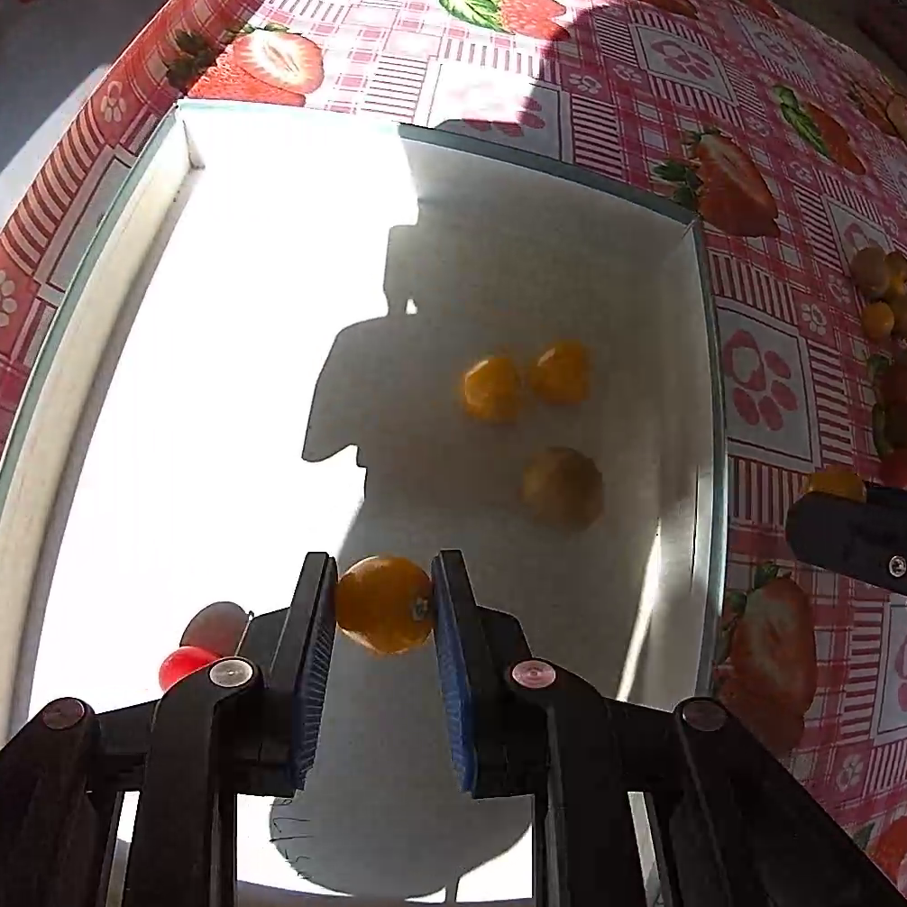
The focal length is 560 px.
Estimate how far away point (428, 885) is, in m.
0.128
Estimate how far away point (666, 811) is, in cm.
5.6
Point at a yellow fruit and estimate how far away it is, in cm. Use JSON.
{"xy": [380, 596], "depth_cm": 11.3}
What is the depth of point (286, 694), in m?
0.074
